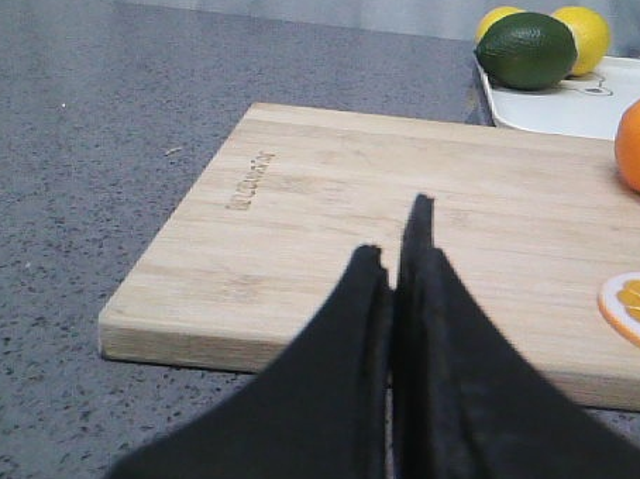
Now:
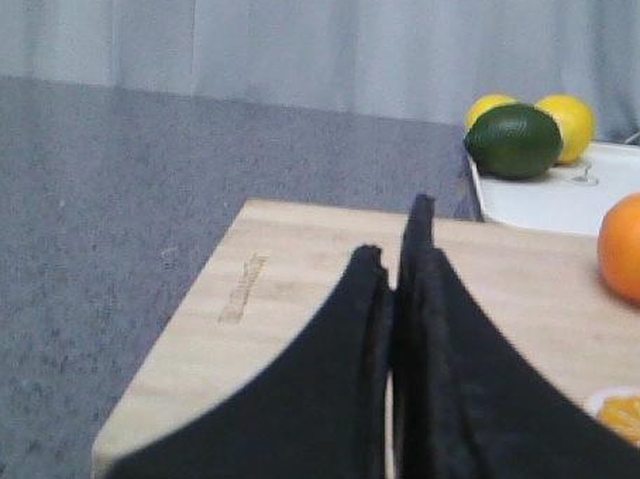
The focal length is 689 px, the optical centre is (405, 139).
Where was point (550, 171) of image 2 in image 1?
[563, 83]
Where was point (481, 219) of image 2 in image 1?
[493, 124]
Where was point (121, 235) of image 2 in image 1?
[125, 135]
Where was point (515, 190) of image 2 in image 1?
[527, 100]
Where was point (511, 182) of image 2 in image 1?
[523, 93]
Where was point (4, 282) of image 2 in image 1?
[6, 175]
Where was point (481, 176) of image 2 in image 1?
[492, 87]
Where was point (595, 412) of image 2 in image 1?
[614, 293]
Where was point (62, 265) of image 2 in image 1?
[65, 160]
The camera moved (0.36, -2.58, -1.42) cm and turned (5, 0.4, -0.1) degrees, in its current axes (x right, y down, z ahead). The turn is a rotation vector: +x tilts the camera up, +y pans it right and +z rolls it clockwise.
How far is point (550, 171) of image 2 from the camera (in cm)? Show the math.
In image 1: (563, 83)
Lens distortion: small
Without the rotation = (563, 83) rotated by (-5, -0.4, 0.1) degrees = (557, 144)
Shift in y = 144 - 171 = -27 px
Pixels from centre = 144 - 139 = 5 px
Depth = (focal length * move down - pixels from centre * move ahead) / shift = (689 * (-2.58) - 5 * (-1.42)) / (-27) = (-1777.62 - (-7.1)) / (-27) = -1770.52 / (-27) = 65.6 cm
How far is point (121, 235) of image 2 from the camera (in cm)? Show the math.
In image 1: (125, 135)
Lens distortion: small
Without the rotation = (125, 135) rotated by (-5, -0.4, 0.1) degrees = (118, 195)
Shift in y = 195 - 235 = -40 px
Pixels from centre = 195 - 139 = 56 px
Depth = (focal length * move down - pixels from centre * move ahead) / shift = (689 * (-2.58) - 56 * (-1.42)) / (-40) = (-1777.62 - (-79.52)) / (-40) = -1698.1 / (-40) = 42.5 cm
